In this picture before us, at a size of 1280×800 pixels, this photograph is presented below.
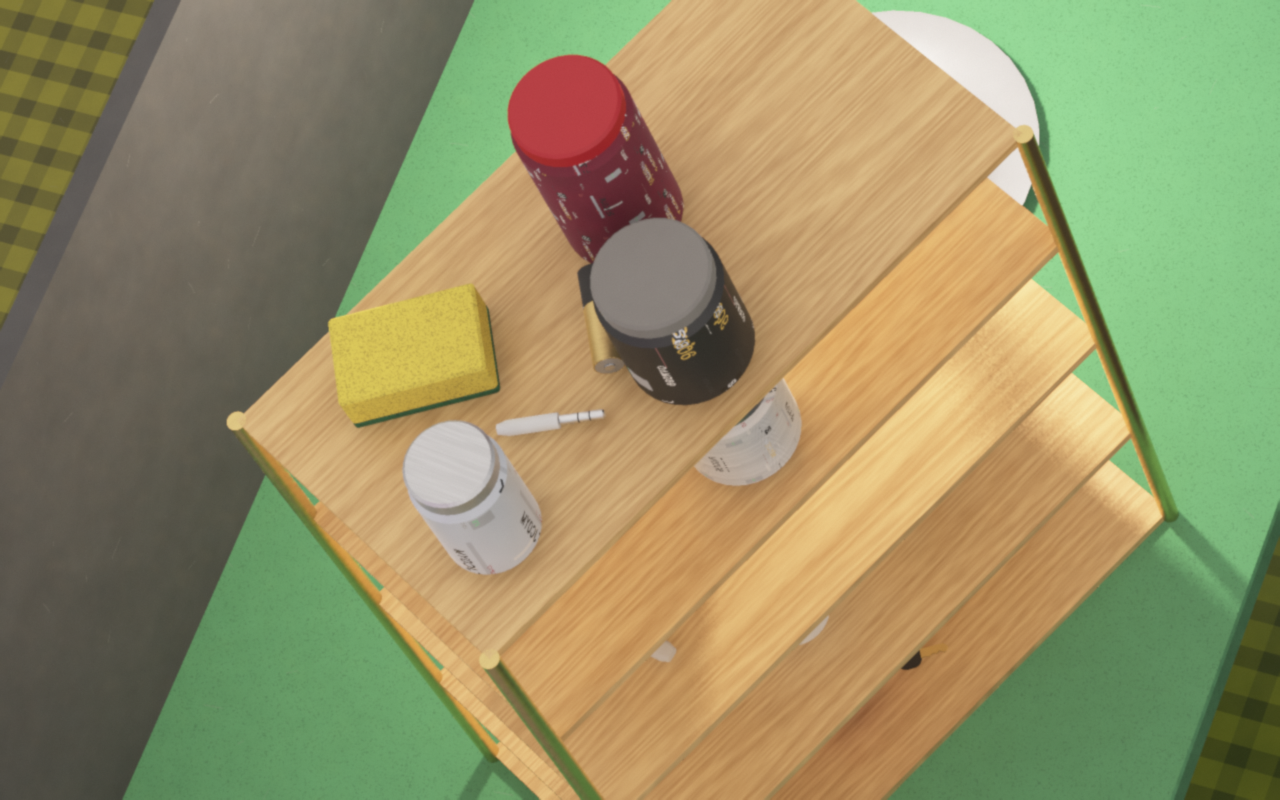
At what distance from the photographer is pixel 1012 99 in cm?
375.4

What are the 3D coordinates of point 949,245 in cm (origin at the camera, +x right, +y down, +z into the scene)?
(20.5, -10.3, 321.3)

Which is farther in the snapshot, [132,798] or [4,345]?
[132,798]

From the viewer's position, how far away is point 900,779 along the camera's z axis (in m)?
3.540

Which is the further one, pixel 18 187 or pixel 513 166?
pixel 18 187

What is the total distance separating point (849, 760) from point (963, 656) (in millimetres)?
114

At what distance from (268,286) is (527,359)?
26.54 inches

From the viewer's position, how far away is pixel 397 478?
3073 mm

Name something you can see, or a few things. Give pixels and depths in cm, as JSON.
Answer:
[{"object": "plug", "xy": [546, 422], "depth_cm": 305.2}, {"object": "sponge", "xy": [414, 355], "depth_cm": 306.6}]

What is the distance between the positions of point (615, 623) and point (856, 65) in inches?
15.55

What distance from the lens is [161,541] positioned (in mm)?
3662

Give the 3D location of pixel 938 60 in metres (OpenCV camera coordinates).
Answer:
(0.234, -0.266, 3.790)

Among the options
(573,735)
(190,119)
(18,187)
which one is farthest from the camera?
(18,187)

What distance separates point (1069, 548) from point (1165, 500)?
0.085 meters

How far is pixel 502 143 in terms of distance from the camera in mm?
3871

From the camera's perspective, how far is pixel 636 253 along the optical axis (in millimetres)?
2973

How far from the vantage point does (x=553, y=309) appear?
309.7 cm

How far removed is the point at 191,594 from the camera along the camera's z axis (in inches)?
146.79
